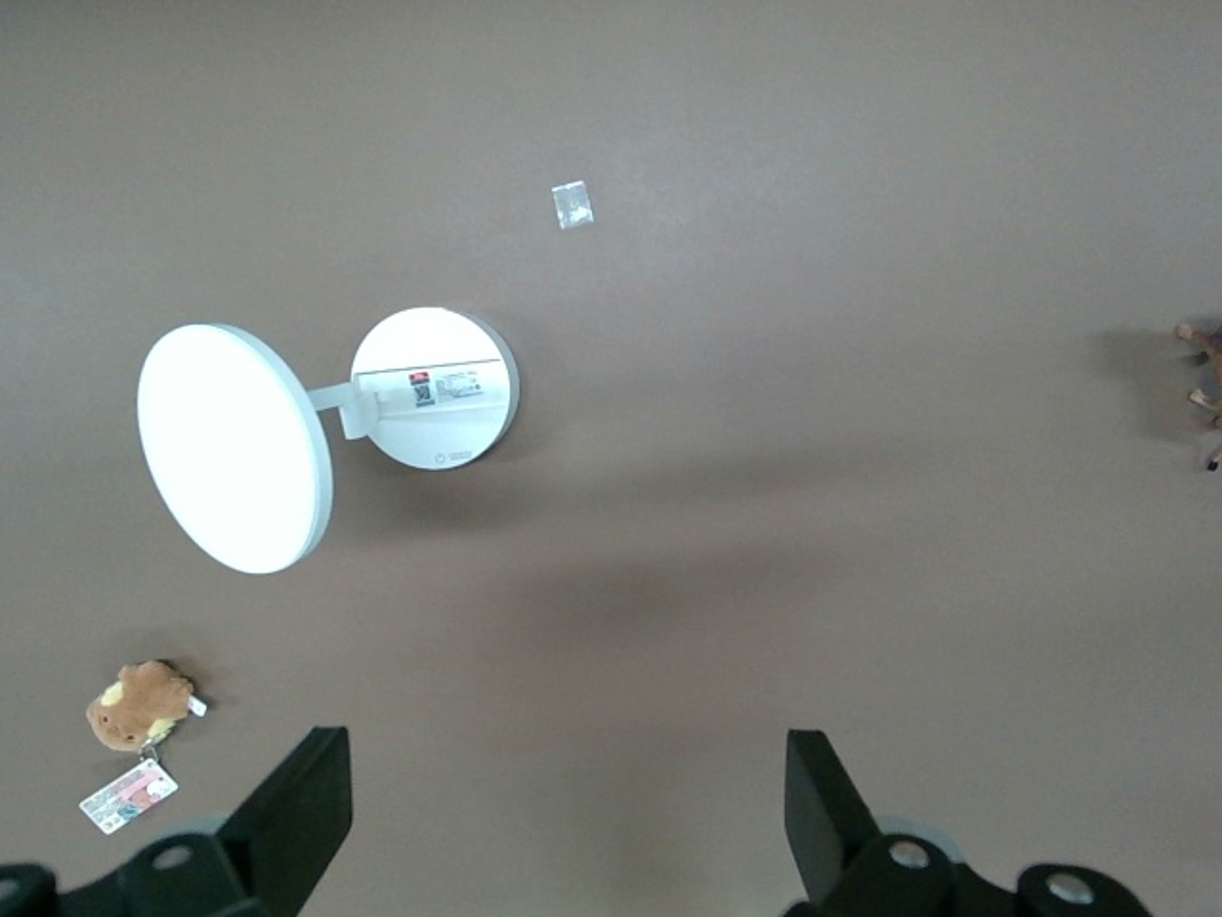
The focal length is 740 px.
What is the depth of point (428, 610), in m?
0.601
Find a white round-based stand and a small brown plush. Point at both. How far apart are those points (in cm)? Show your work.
White round-based stand: at (231, 430), depth ≈ 33.2 cm
Small brown plush: at (134, 715), depth ≈ 60.0 cm
Gap in the image plane ≈ 31.2 cm
Depth gap = 60.0 - 33.2 = 26.8 cm
Total distance = sqrt(gap in the image plane^2 + depth gap^2) = sqrt(31.2^2 + 26.8^2) = 41.1 cm
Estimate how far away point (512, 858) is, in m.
0.642
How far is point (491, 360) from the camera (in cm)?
53.1
